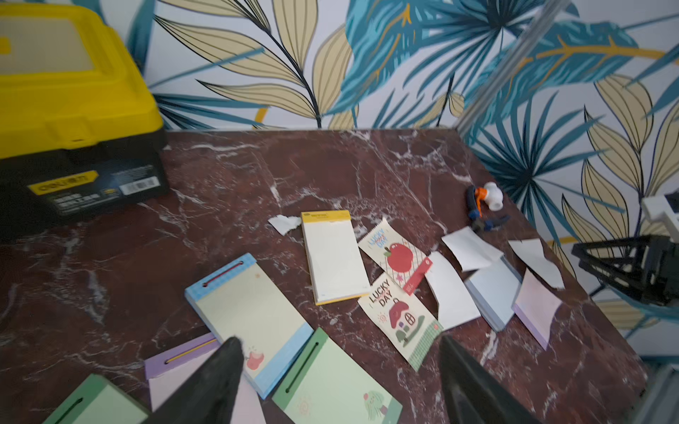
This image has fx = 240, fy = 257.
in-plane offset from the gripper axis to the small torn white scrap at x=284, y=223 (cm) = 10 to the left; 12 down
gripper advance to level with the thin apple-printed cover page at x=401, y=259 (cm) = 29
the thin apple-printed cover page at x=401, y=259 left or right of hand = right
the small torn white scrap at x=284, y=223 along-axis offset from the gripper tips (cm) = 30
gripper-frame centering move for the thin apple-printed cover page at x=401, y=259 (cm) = 12 to the right; 19 down
